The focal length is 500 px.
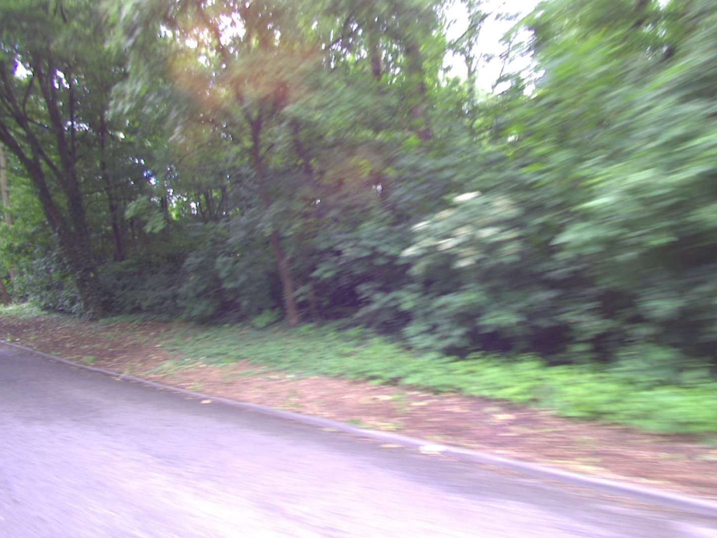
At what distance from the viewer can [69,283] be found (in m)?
17.8

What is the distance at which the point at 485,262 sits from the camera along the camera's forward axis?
624cm

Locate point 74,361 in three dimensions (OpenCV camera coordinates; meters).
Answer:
(-6.15, 1.95, 10.94)

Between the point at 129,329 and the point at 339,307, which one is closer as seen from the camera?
the point at 339,307

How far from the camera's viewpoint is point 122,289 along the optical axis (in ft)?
52.3

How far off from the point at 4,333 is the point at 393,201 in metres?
14.9

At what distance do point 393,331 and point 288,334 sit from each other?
229 centimetres

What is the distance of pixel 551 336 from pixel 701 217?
246cm

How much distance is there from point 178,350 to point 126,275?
25.6 ft

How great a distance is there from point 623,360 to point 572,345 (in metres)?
0.92

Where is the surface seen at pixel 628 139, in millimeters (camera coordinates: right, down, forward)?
(2752, -1277, 5080)

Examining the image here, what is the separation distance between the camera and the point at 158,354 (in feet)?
33.8

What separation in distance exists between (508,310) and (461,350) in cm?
119

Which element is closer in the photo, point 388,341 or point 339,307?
point 388,341

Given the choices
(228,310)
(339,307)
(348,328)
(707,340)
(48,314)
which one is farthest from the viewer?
(48,314)

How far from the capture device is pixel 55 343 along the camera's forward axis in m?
13.4

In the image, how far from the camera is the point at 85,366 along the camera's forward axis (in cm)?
1006

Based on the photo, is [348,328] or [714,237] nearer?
[714,237]

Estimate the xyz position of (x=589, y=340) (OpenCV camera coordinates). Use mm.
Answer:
(2611, 791, 5602)

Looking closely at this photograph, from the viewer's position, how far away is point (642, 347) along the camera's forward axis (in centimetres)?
540

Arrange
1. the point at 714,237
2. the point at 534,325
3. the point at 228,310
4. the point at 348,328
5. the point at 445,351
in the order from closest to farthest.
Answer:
the point at 714,237 → the point at 534,325 → the point at 445,351 → the point at 348,328 → the point at 228,310

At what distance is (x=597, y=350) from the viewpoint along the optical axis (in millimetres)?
5735

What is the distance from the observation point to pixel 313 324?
30.1ft
